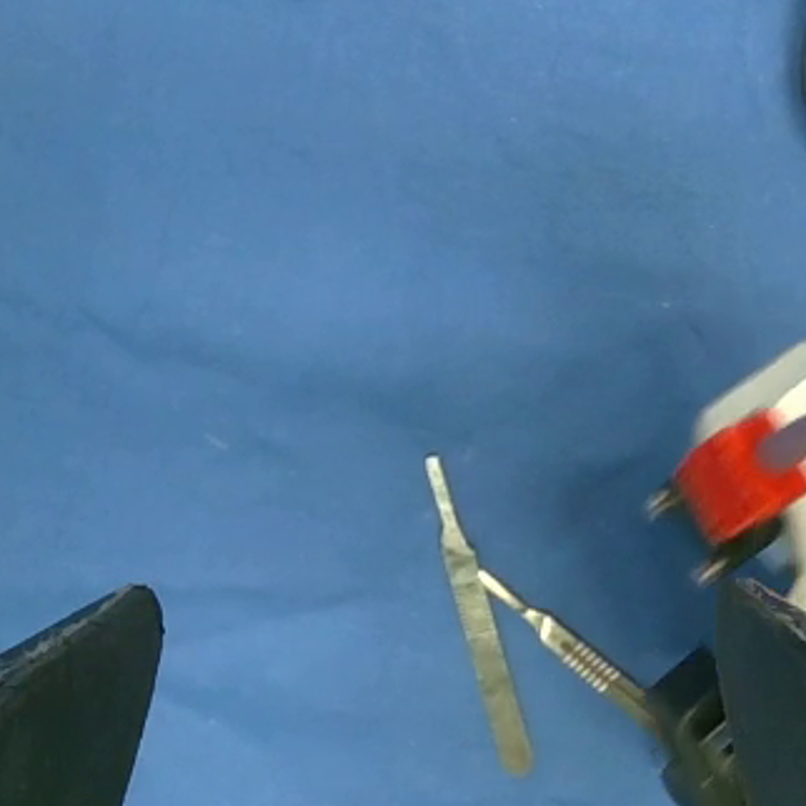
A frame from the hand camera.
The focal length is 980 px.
Q: How far in front of the end effector tip, along its axis, is the blue cloth near <201, 178>?
1: 14.0 cm 2: 20.8 cm
A: 1: 14.0 cm
Q: Right or left: which way to slide the gripper toward the blue cloth near <201, 178>?
1: right 2: left
A: 2: left
